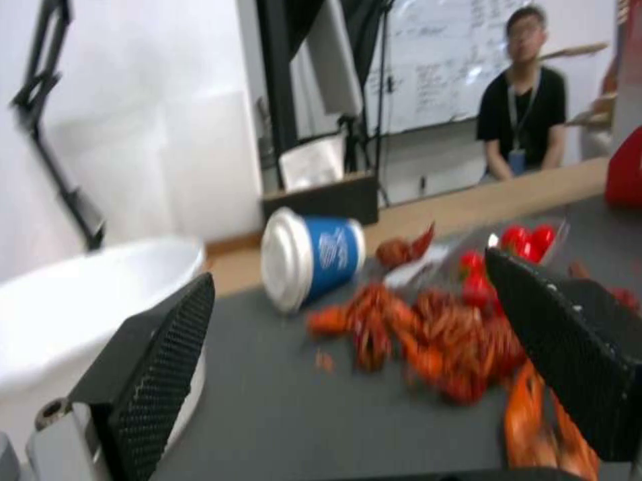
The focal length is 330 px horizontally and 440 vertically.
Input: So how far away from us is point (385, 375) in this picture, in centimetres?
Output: 26.6 centimetres, roughly.
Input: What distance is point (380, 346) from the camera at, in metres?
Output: Approximately 0.265 metres.
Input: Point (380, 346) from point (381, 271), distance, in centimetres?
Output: I get 18.2 centimetres.
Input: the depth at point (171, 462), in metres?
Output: 0.224 metres, roughly.
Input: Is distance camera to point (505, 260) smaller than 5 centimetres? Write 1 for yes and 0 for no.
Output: 0
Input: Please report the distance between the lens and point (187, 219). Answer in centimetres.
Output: Point (187, 219) sits about 64.2 centimetres away.
